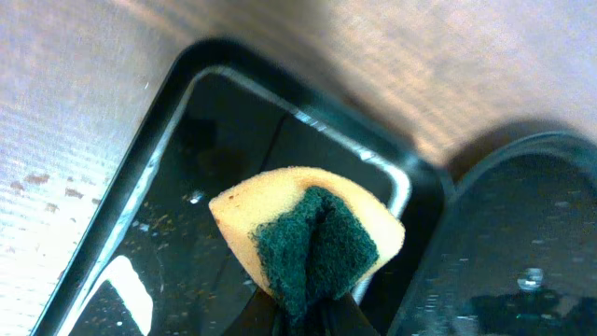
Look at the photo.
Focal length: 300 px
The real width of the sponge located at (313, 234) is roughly 3.7 cm.
